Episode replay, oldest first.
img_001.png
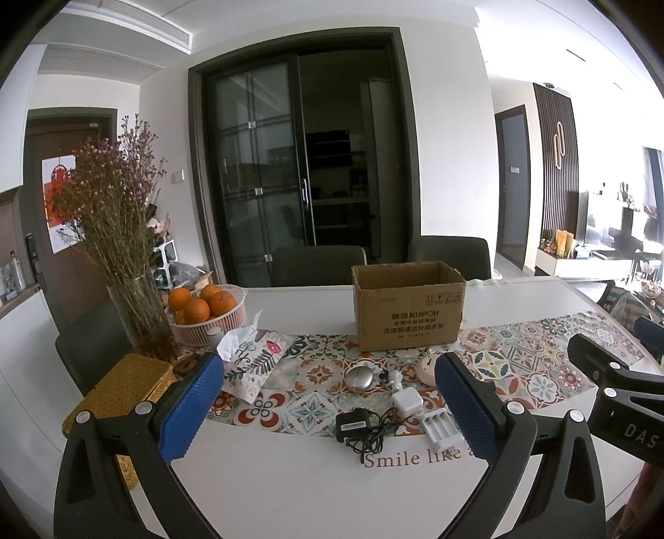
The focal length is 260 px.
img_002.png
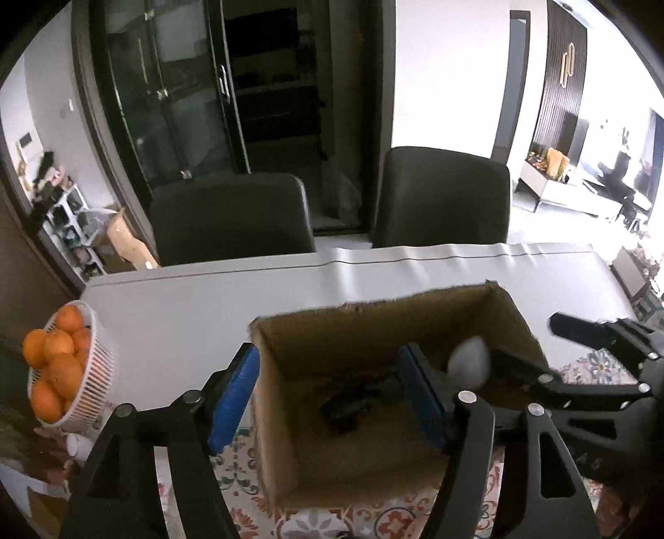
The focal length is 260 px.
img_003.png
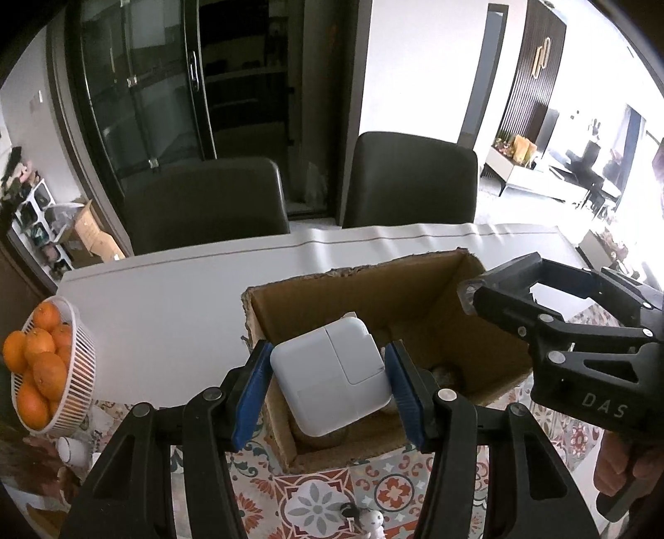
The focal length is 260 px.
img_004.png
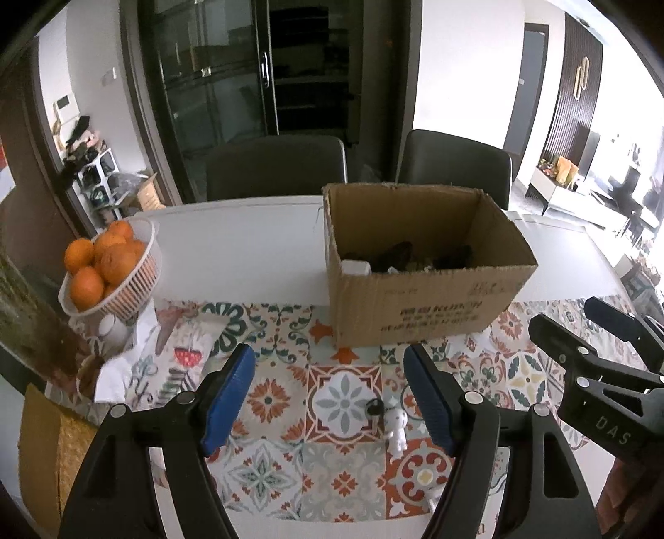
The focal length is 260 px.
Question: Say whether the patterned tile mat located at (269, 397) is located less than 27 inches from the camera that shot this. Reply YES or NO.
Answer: YES.

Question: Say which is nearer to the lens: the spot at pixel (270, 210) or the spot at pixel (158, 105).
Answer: The spot at pixel (270, 210).

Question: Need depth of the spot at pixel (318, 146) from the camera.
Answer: ~21.1 inches.

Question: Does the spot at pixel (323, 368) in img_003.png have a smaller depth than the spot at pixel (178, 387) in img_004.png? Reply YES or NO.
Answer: YES.

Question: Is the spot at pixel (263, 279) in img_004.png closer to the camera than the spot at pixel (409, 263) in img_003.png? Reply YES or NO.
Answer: NO.

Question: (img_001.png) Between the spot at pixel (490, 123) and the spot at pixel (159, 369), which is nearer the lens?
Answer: The spot at pixel (159, 369).

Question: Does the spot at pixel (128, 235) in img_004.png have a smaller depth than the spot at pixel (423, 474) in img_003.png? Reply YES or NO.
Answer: NO.

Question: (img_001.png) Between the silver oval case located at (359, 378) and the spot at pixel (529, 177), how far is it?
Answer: ~126.1 inches.

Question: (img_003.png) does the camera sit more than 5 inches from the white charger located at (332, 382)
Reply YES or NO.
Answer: NO.

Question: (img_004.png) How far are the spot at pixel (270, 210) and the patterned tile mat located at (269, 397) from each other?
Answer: ~15.3 inches.

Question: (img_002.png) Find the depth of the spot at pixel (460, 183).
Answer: ~21.6 inches.

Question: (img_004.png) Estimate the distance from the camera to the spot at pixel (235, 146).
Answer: ~21.5 inches.

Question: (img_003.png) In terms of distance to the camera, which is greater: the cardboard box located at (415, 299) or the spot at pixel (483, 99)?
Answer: The spot at pixel (483, 99).

